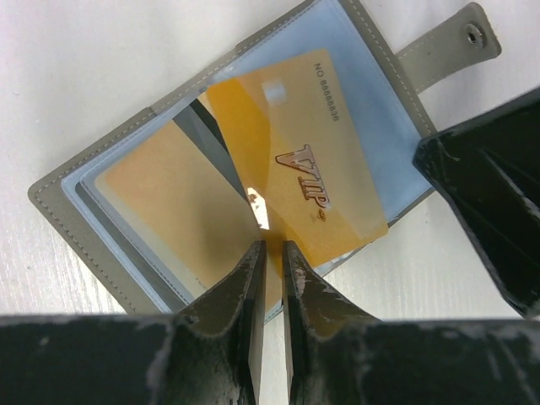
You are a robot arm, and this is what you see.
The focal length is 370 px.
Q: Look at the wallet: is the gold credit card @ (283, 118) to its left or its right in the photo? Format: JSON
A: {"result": "right"}
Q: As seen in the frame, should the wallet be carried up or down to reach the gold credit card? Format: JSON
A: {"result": "up"}
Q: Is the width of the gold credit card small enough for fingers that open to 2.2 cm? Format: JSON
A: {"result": false}
